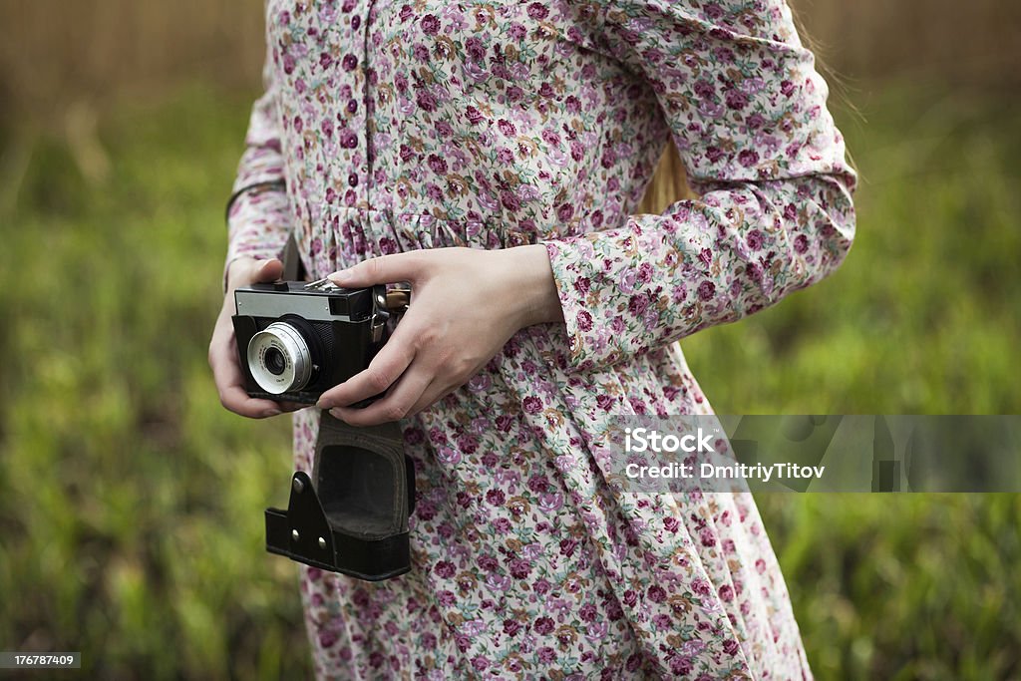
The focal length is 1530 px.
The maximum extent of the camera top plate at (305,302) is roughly 10 centimetres.
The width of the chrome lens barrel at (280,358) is 5 centimetres.
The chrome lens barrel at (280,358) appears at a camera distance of 101 centimetres.
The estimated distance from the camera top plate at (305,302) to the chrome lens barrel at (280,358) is 4 centimetres.
